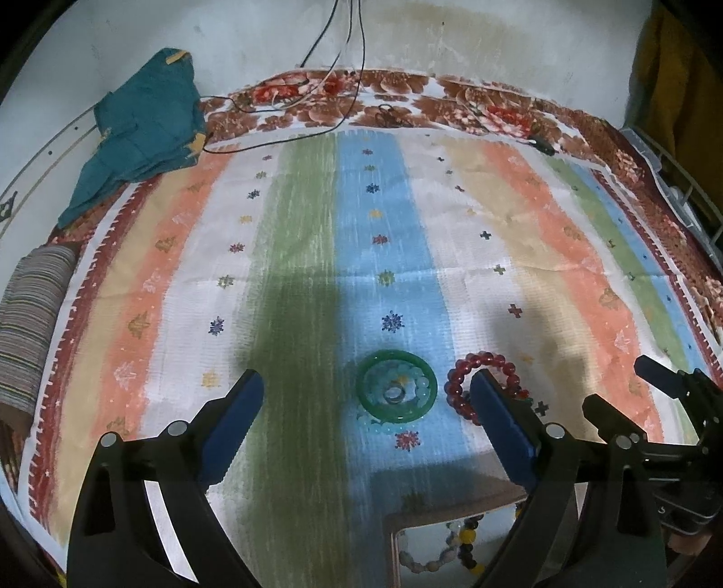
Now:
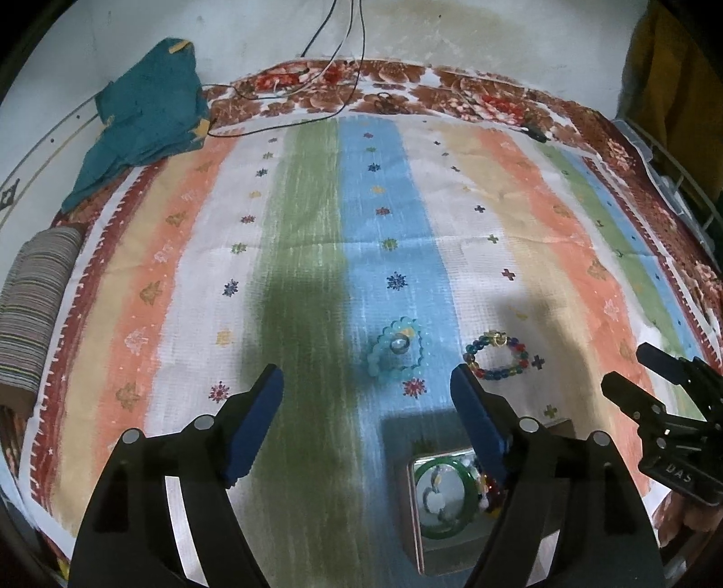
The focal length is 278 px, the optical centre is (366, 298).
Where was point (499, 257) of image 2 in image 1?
[506, 291]
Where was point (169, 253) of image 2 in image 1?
[157, 282]
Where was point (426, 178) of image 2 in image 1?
[428, 200]
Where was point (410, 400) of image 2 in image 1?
[402, 453]
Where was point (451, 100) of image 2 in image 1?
[456, 112]
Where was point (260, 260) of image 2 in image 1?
[248, 295]
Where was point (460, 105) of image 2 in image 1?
[465, 117]
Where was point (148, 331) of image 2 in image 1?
[136, 366]
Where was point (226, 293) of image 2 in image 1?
[212, 331]
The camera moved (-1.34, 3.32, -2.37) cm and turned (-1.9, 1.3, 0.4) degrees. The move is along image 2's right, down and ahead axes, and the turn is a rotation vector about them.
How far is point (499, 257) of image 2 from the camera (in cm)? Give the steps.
In image 1: (506, 291)
Lens distortion: too large to triangulate
Estimated depth ≈ 32.9 cm
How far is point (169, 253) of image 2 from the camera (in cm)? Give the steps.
In image 1: (157, 282)
Lens distortion: too large to triangulate
Estimated depth ≈ 31.7 cm
